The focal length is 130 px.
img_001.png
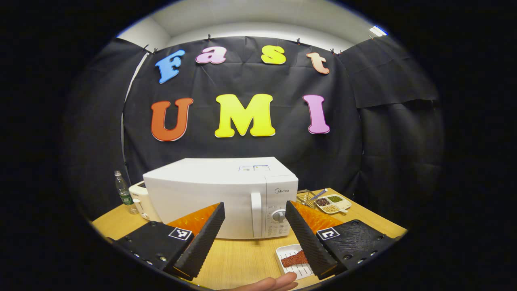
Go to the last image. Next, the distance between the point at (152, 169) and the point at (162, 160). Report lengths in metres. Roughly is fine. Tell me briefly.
Approximately 0.11 m.
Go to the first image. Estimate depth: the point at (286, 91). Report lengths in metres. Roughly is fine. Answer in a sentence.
It's roughly 0.71 m from the lens.
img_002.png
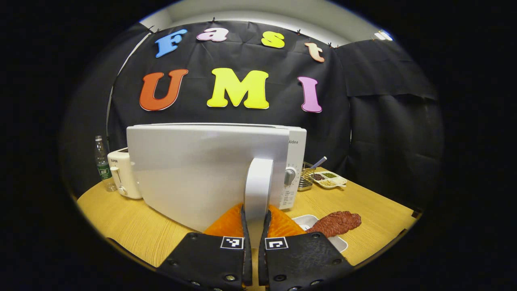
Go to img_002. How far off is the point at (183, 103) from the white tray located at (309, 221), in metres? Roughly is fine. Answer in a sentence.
That's roughly 0.76 m.
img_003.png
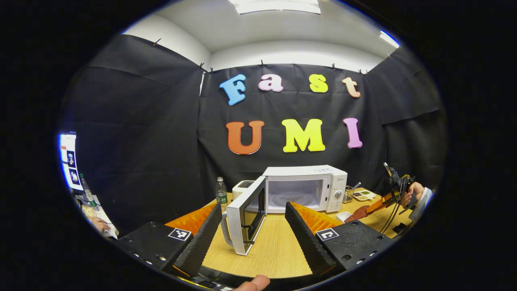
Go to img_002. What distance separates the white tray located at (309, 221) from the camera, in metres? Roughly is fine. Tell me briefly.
Estimated at 0.22 m.
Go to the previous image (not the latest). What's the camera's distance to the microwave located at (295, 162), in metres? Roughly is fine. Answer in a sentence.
I'd say 0.25 m.
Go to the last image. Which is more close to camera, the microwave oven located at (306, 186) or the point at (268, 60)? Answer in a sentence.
That would be the microwave oven located at (306, 186).
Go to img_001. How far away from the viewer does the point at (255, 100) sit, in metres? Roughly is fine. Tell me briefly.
About 0.70 m from the camera.
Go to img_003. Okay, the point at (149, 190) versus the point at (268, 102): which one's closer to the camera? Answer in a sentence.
The point at (149, 190) is the nearer one.
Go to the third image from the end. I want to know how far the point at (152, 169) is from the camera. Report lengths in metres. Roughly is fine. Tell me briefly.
Maybe 0.62 m.
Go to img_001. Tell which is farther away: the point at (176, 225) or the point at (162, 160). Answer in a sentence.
The point at (162, 160) sits farther back.
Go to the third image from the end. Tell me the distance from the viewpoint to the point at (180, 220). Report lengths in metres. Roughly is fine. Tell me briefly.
0.09 m from the camera.
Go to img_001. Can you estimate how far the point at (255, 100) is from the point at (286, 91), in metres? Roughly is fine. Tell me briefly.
Just about 0.21 m.
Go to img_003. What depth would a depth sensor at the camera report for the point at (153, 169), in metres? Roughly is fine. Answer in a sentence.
That's 0.62 m.
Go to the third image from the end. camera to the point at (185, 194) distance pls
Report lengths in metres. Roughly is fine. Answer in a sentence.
It's roughly 0.24 m from the lens.
